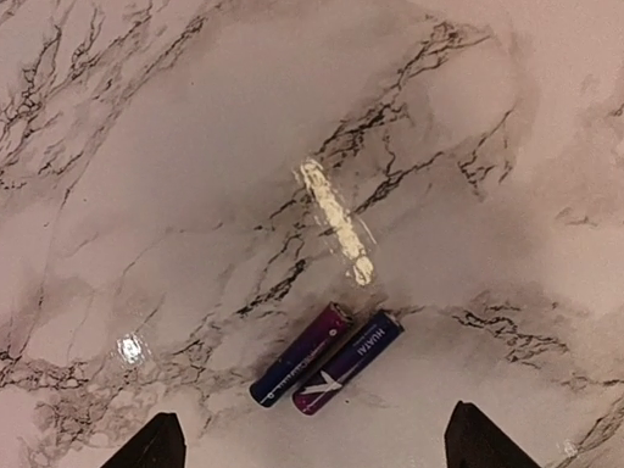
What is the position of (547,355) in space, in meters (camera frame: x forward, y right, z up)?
(0.123, 0.079, -0.041)

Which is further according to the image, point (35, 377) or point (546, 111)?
point (35, 377)

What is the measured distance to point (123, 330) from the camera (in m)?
0.155

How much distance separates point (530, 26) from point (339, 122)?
0.258 ft

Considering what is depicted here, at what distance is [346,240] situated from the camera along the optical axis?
0.137 m

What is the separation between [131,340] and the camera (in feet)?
0.507

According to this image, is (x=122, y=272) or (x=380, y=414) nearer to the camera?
(x=380, y=414)

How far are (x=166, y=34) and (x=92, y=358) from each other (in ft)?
0.459

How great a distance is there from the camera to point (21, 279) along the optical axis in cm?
16.8

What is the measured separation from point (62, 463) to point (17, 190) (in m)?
0.139

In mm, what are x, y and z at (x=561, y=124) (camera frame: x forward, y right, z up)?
(121, 84, 36)

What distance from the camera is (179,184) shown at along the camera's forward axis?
149 millimetres

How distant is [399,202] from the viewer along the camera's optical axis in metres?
0.133

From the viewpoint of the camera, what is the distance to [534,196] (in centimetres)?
12.4

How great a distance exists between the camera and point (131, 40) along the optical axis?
0.154 m

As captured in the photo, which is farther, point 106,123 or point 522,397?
point 106,123

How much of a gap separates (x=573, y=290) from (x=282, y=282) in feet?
0.326

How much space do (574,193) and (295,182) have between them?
0.311 feet

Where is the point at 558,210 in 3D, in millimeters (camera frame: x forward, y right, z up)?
(122, 81, 7)

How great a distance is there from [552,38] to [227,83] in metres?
0.120

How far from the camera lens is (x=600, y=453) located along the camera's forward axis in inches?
4.61
